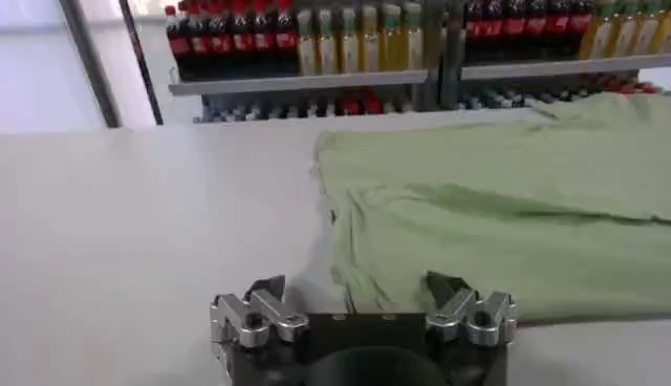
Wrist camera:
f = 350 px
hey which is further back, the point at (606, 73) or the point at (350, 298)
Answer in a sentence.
The point at (606, 73) is farther.
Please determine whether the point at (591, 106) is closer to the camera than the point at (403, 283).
no
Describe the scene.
A gripper with two fingers faces a white tabletop with a rumpled light green cloth on its right side. Behind the table, shelves hold rows of bottles, some dark with red caps and labels and others yellowish.
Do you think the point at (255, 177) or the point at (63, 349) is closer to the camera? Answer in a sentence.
The point at (63, 349) sits closer.
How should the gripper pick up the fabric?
Pinch an edge and lift gently
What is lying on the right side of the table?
A light green cloth garment
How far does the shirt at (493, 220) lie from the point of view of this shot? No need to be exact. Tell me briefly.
Close to 29 cm.
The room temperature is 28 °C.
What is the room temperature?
The room temperature is 28 °C.
